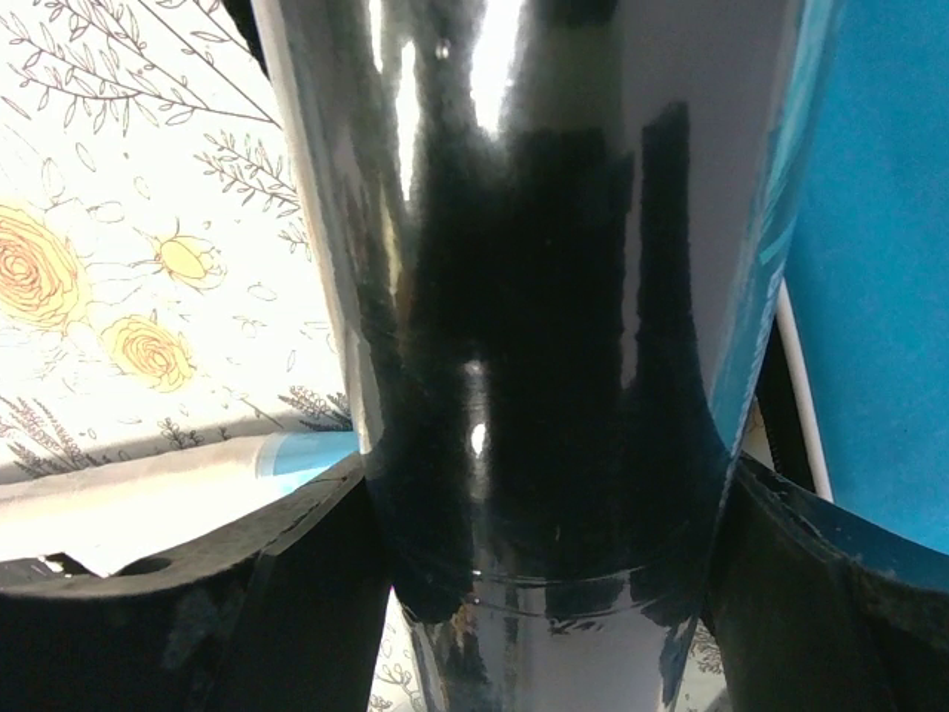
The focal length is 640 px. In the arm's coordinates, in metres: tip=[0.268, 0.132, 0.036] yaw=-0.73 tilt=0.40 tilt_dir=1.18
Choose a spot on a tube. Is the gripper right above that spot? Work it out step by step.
Tube: pixel (549, 144)
Where the gripper would land: (549, 442)
Error right in the picture ≈ 0.009 m
Error up in the picture ≈ 0.077 m
Picture right, in the arm's axes = (cos(yaw), sin(yaw)) = (cos(-0.73), sin(-0.73)) = (0.745, -0.667)
Picture up, in the arm's axes = (-sin(yaw), cos(yaw)) = (0.667, 0.745)
Move = error right · picture right + error up · picture up = 0.009 · (0.745, -0.667) + 0.077 · (0.667, 0.745) = (0.058, 0.051) m
Goal = tip + move = (0.268, 0.132) + (0.058, 0.051) = (0.326, 0.183) m
Length of the move = √(0.058² + 0.051²) = 0.077 m
Lined up (within 0.02 m)? 0.077 ≥ 0.02, so no
